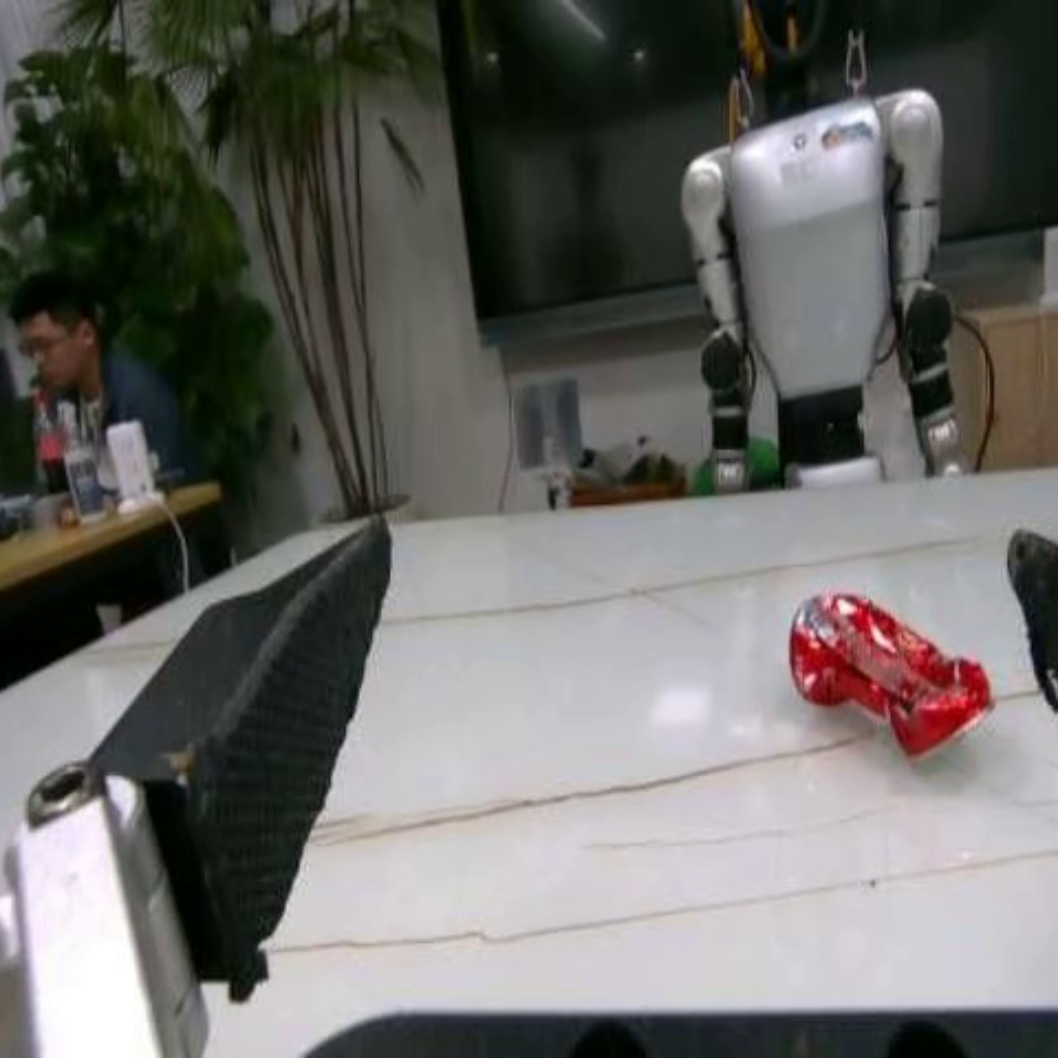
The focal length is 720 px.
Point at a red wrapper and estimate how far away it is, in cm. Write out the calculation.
Position in the image: (851, 651)
Opposite edges: (792, 625), (972, 724)
Span in pixels = √((972 - 792)² + (724 - 625)²) = 205 px
True span ≈ 11.8 cm
Depth = focal length × true span / span in pixels = 720 × 11.8 / 205 = 41.4 cm
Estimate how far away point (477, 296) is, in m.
2.611
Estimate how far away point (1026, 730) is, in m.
0.418
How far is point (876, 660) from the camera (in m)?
0.426
